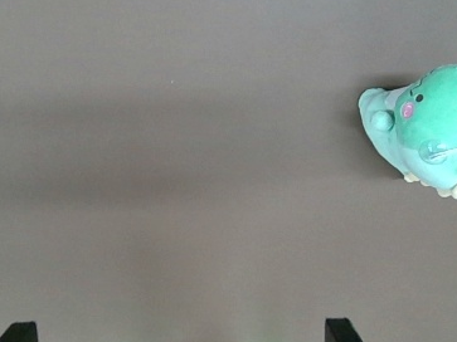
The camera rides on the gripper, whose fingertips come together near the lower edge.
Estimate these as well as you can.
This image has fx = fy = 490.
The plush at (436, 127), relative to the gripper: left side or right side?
right
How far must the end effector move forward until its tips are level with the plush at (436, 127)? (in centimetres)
approximately 30.6 cm
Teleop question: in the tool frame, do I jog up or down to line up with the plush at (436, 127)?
up
